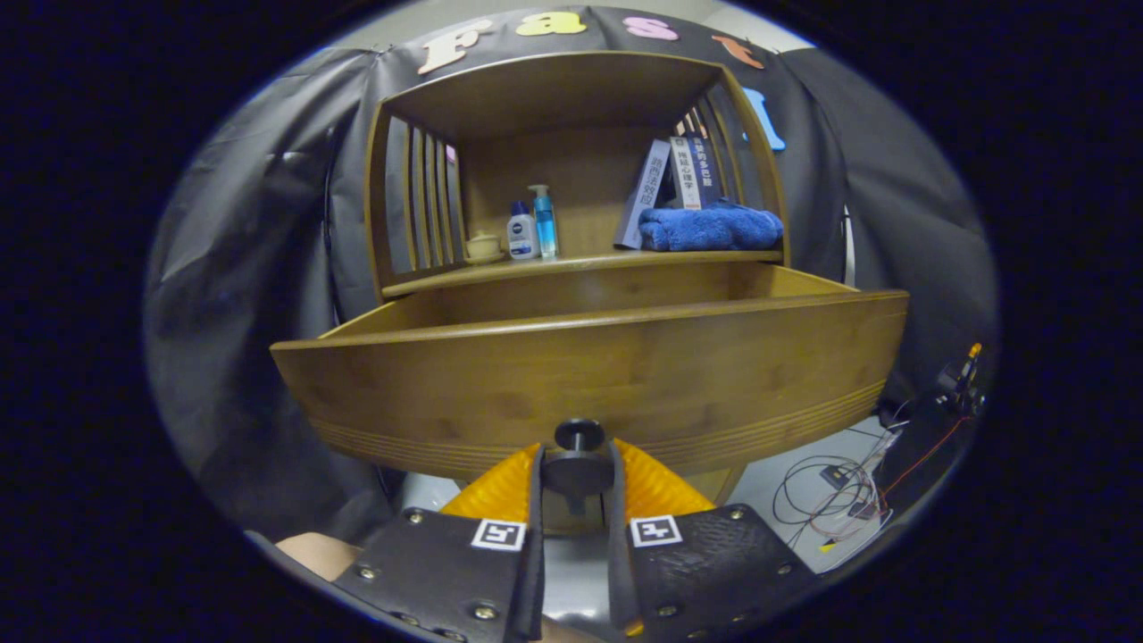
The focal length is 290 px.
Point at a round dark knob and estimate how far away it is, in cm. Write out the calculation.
Position in the image: (577, 431)
Opposite edges: (554, 434), (604, 434)
Apparent size = 604 - 554 = 50 px
Physical size ≈ 2.7 cm
Depth = focal length · physical size / apparent size = 290 · 2.7 / 50 = 15.7 cm
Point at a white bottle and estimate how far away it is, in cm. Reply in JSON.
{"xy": [521, 224], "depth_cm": 55.2}
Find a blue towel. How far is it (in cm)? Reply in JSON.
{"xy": [724, 226], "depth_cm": 28.8}
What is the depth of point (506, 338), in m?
0.144
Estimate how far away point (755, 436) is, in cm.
16.5
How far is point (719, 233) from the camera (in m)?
0.293
